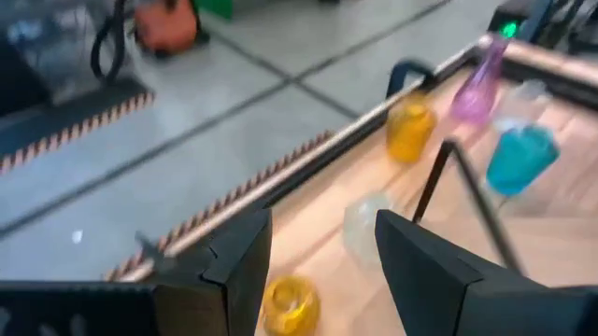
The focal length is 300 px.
If a robot mixed up left and right and fetched what it thought was the left one of the teal-blue vase at (526, 152) and the yellow vase at (412, 116) in this image, which would it bring, the teal-blue vase at (526, 152) or the yellow vase at (412, 116)?
=> the teal-blue vase
Would the left-right distance between the yellow vase at (412, 116) and the teal-blue vase at (526, 152) start shrinking if the yellow vase at (412, 116) rolled toward the right of the picture?
=> yes
